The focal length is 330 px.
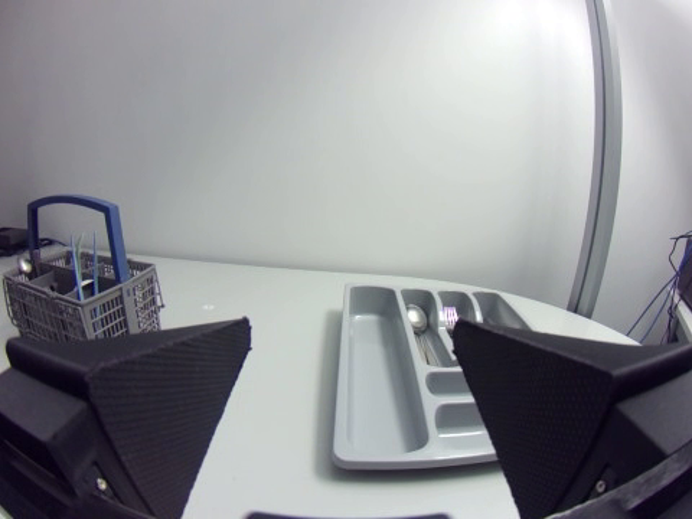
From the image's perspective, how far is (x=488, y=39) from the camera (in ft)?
2.147

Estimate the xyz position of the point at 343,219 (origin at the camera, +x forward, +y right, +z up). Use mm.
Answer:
(791, -5, 96)

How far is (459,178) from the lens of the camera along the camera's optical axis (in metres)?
0.761

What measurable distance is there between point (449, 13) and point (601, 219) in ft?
2.061

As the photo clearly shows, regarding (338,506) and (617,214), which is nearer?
(338,506)

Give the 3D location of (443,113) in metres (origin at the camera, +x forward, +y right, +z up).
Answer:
(0.717, 0.236, 0.355)

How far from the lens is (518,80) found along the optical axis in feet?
2.241

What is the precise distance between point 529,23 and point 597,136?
408 mm

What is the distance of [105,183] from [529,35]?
4.226ft

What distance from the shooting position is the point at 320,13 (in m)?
0.646

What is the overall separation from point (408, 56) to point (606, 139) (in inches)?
19.80

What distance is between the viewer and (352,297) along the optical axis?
1.798 feet

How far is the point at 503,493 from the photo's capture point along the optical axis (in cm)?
20.9

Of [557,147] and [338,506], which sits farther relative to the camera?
[557,147]

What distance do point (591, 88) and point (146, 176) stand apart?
51.69 inches

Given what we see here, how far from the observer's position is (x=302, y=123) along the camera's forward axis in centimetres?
72.7

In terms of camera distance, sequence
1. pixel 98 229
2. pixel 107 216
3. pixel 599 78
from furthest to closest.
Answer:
pixel 98 229
pixel 599 78
pixel 107 216

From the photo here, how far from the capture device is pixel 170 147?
2.423ft

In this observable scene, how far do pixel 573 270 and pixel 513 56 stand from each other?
0.643 metres

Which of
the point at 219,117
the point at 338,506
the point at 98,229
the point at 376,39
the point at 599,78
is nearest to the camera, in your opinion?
the point at 338,506

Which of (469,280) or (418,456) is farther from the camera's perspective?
(469,280)

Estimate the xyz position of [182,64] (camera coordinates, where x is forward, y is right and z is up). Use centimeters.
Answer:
(67.5, -43.9, 50.8)

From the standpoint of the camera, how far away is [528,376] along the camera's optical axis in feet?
0.201
